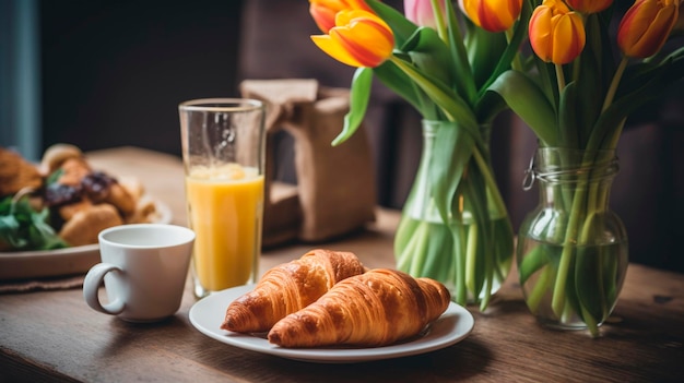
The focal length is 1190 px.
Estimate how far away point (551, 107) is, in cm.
96.8
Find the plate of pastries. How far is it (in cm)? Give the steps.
Location: (333, 312)
Endpoints: (189, 312), (471, 314)
Size in the image = √((471 − 189)² + (314 − 312)²) = 282 px
Physical size ≈ 21.2 cm
Distance = focal length × physical size ÷ size in the image = 1190 × 21.2 ÷ 282 = 89.5 cm
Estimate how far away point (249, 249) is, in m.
1.089
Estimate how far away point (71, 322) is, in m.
0.994
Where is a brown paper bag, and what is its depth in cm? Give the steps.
Location: (315, 162)
Endpoints: (295, 79), (332, 236)
Size in the image = √((332 − 295)² + (236 − 79)²) = 161 px
Physical size ≈ 17.5 cm
Distance = focal length × physical size ÷ size in the image = 1190 × 17.5 ÷ 161 = 129.3 cm
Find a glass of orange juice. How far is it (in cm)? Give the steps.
Location: (224, 188)
Endpoints: (222, 98), (224, 288)
Size in the image = √((224 − 222)² + (288 − 98)²) = 190 px
Physical size ≈ 17.1 cm
Distance = focal length × physical size ÷ size in the image = 1190 × 17.1 ÷ 190 = 107.1 cm
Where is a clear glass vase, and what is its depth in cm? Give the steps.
Location: (456, 218)
Endpoints: (445, 122), (464, 303)
Size in the image = √((464 − 445)² + (303 − 122)²) = 182 px
Physical size ≈ 15.8 cm
Distance = focal length × physical size ÷ size in the image = 1190 × 15.8 ÷ 182 = 103.3 cm
